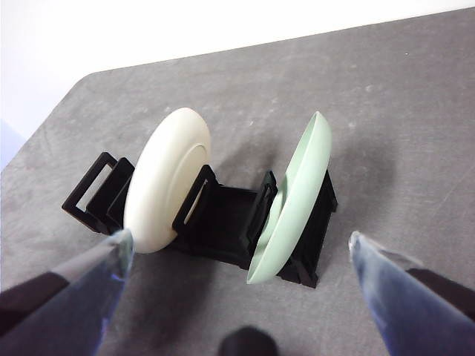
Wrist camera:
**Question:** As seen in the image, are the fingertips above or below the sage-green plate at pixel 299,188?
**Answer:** The fingertips appear below the sage-green plate at pixel 299,188 in the image.

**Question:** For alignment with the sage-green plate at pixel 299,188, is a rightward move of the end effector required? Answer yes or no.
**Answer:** Yes

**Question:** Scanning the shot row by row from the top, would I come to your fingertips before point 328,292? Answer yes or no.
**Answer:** Yes.

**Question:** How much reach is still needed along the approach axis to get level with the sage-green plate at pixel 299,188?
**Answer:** About 135 mm along the axis.

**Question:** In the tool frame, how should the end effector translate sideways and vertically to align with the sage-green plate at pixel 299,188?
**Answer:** Move 46 mm right and 35 mm down.

